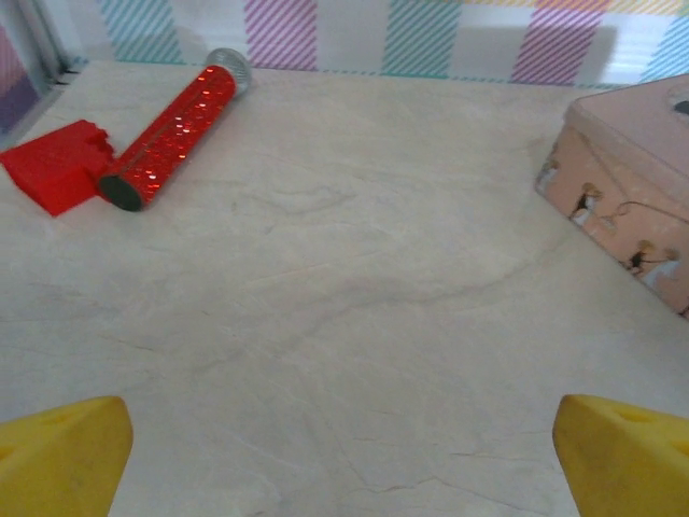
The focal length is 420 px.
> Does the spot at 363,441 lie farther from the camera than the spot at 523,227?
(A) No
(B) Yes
A
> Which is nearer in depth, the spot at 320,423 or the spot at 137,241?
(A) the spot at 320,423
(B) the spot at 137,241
A
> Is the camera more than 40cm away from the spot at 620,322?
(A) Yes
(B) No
B
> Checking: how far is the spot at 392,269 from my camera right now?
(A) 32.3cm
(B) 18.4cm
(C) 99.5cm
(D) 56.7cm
A
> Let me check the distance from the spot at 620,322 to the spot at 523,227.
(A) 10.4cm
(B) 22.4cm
A
